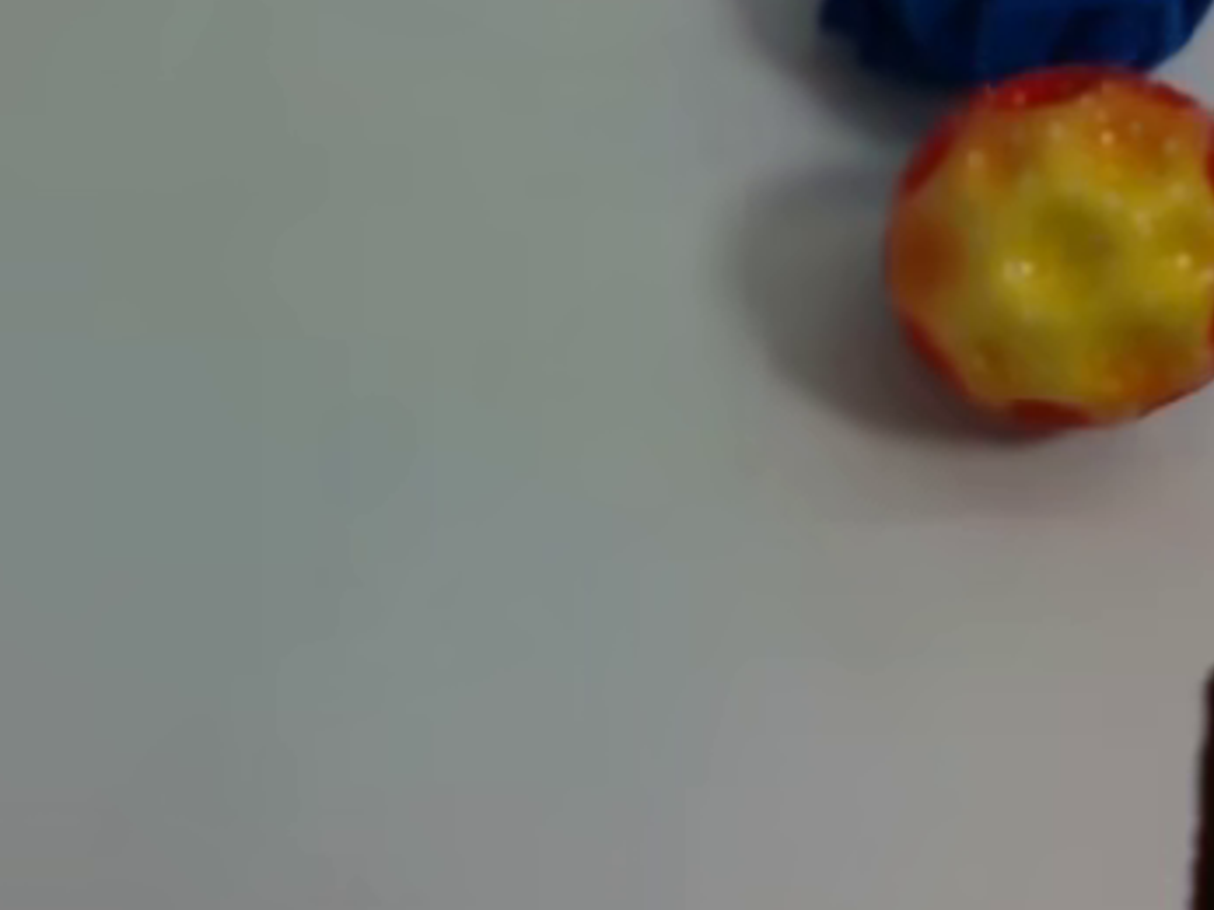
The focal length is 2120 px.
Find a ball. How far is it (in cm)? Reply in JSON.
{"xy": [1079, 246], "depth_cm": 38.4}
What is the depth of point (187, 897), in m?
0.376
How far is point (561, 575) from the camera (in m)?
0.410
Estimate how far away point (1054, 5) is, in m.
0.426
